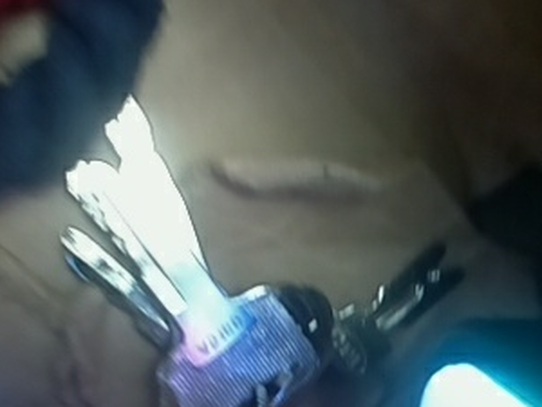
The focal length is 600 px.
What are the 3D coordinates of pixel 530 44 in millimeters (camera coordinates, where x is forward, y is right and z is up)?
(108, 45, 27)

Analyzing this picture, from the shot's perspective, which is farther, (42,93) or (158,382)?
(158,382)

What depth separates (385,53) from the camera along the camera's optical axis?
0.372 feet

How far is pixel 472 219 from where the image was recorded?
0.120m

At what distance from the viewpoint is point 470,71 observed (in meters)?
0.115

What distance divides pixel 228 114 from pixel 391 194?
0.033 metres

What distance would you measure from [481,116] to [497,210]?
1.8cm

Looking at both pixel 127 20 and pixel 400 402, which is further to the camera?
pixel 400 402

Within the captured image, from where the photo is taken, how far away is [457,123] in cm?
11.8

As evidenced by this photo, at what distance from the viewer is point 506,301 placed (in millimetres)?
121

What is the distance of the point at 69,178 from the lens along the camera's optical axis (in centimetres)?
9.6

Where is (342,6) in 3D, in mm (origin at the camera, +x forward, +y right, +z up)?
(110, 13, 36)

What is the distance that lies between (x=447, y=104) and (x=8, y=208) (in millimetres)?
82

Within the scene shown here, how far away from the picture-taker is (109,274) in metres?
0.099

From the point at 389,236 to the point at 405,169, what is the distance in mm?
13

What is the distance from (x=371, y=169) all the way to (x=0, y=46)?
7.0 cm

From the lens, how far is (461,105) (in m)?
0.117

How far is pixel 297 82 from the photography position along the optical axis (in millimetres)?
111

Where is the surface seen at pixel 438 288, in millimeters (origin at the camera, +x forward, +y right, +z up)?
(119, 31, -16)
